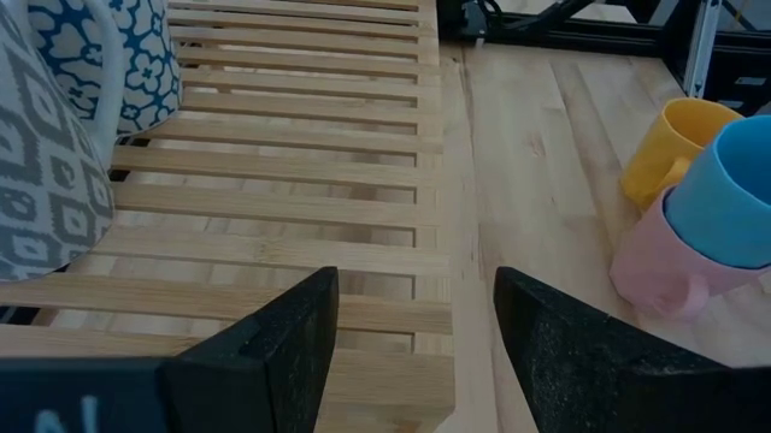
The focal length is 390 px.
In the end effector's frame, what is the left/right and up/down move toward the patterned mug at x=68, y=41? Move the gripper 5.5 in left and 2.8 in up.
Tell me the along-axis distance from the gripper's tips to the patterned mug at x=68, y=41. Still 2.9 in.
